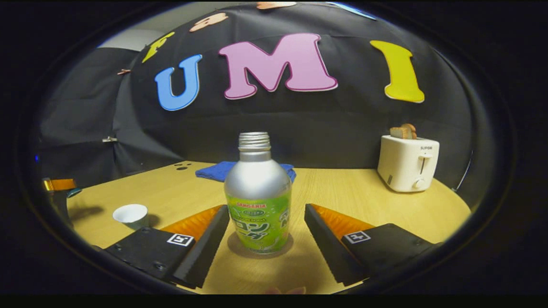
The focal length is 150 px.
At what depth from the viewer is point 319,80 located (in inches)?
14.18

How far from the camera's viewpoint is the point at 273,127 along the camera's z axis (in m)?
0.476

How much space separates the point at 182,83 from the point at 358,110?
657 mm

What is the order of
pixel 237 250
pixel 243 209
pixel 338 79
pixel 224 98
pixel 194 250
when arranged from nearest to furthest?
pixel 194 250 < pixel 243 209 < pixel 237 250 < pixel 338 79 < pixel 224 98

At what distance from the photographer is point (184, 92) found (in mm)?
447

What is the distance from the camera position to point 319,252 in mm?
144

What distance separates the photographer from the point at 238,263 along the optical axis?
0.127m

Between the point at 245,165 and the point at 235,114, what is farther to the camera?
the point at 235,114

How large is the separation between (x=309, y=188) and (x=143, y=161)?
2.859 feet

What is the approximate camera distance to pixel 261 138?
0.409 ft

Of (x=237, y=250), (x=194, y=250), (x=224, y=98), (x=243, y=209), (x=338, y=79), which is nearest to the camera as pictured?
(x=194, y=250)

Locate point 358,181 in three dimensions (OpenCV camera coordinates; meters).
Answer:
(0.247, 0.087, 0.358)

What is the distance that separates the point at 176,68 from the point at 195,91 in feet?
0.656

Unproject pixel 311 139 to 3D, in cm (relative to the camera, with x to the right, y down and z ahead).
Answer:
(12.2, -5.3, 46.3)

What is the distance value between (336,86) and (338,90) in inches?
0.64

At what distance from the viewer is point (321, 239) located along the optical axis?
0.090 metres

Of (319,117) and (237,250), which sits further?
(319,117)

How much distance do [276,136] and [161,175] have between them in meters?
0.518

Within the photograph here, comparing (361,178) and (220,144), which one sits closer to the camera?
(361,178)

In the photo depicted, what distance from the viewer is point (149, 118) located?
0.497 meters

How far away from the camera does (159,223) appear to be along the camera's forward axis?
183 millimetres

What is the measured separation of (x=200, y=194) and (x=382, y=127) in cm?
59.8

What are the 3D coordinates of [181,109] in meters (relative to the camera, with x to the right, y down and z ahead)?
(-0.399, -0.230, 0.506)
